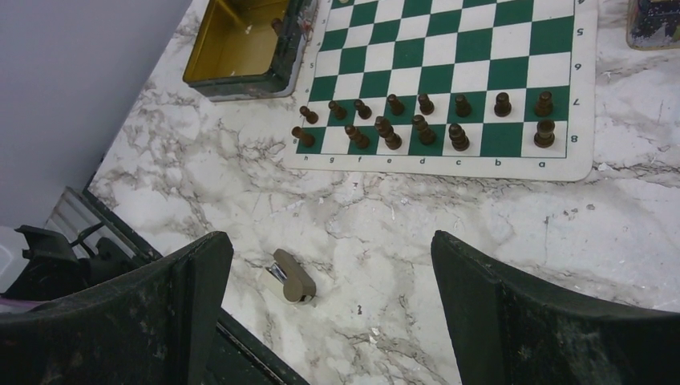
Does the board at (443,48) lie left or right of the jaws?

Right.

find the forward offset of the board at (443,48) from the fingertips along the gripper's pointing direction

Approx. 30.2 cm.

